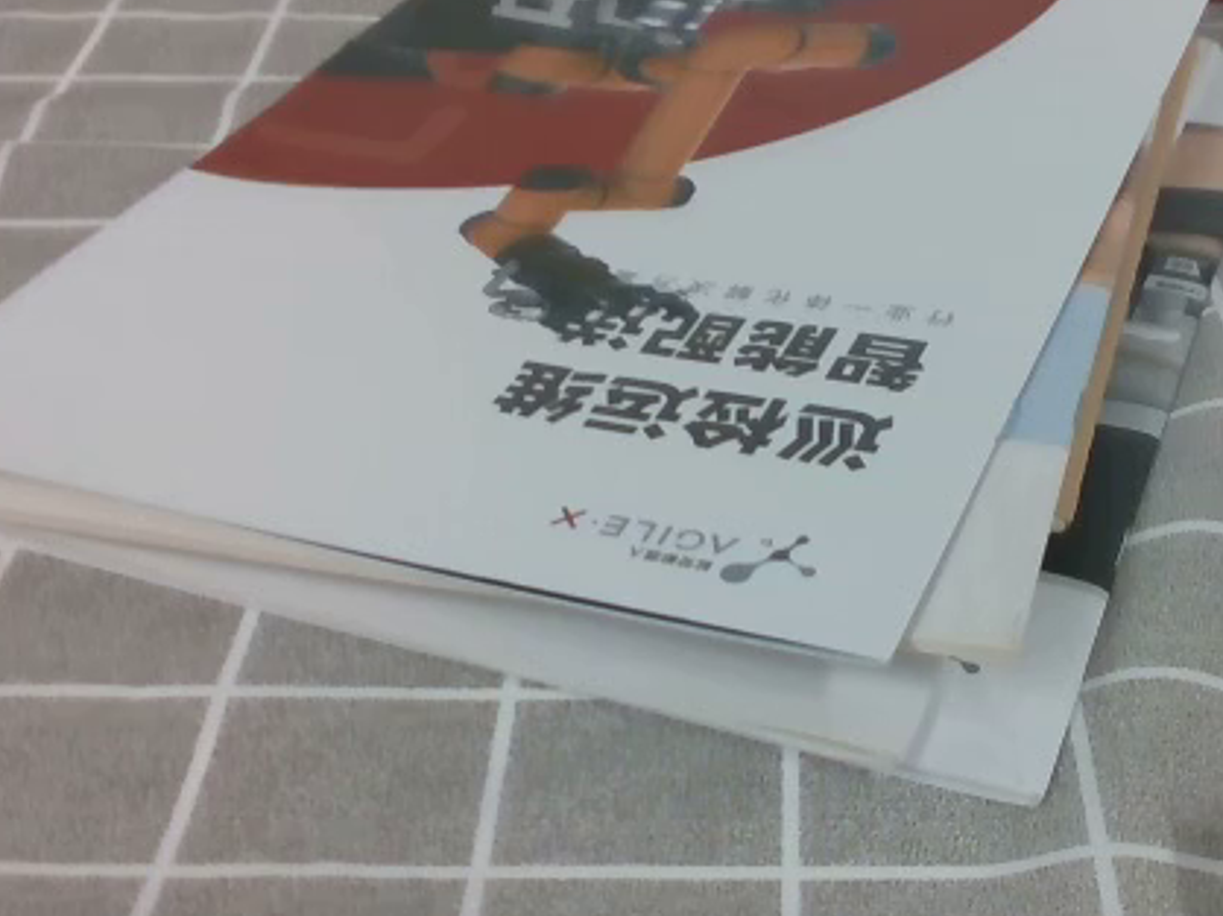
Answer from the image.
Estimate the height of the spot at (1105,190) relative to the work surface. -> roughly 0.7in
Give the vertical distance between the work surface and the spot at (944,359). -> roughly 0.7in
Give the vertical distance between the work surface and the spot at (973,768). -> roughly 0.0in
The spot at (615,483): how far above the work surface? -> roughly 0.6in
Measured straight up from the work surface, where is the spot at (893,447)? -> roughly 0.8in
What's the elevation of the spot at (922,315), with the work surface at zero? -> roughly 0.7in
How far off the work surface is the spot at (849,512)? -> roughly 0.7in
